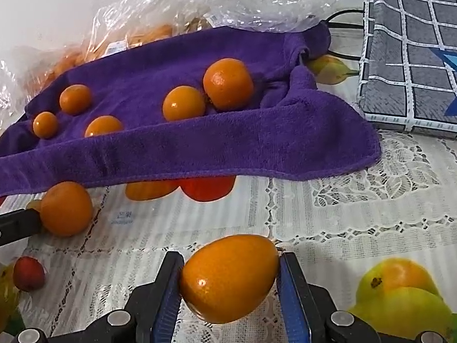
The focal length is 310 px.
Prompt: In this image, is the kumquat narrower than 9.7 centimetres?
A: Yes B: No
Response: A

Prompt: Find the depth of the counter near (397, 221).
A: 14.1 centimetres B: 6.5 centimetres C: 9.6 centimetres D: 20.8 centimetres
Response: A

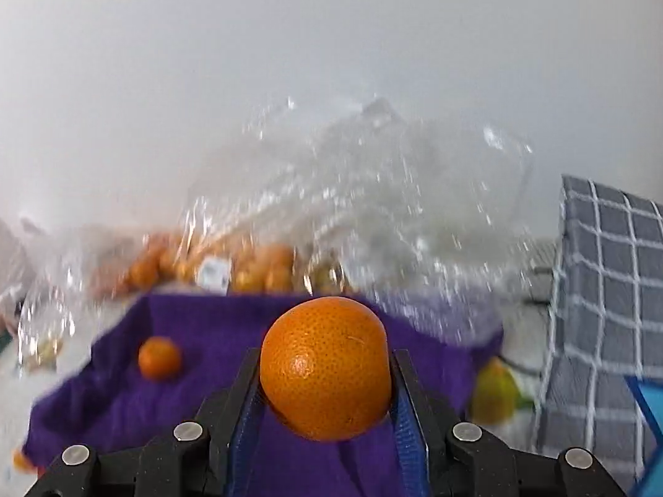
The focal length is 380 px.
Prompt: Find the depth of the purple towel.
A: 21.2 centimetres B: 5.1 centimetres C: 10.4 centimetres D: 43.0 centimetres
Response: A

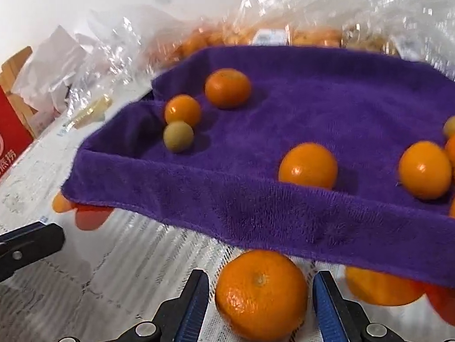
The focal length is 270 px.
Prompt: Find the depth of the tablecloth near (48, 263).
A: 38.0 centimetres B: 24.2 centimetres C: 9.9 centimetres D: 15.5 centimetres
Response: D

